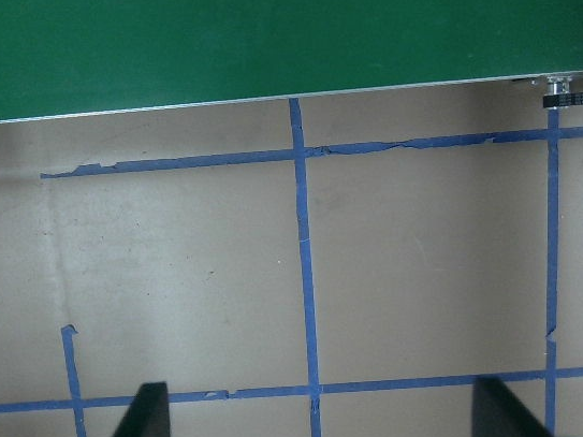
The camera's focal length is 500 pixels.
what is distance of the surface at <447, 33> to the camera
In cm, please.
38.5 cm
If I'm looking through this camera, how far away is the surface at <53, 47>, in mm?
388 mm
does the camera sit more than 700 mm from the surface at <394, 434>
No
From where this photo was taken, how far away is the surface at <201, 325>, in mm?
504 mm
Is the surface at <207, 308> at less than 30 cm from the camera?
No
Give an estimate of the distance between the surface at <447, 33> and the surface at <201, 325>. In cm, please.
35.0 cm
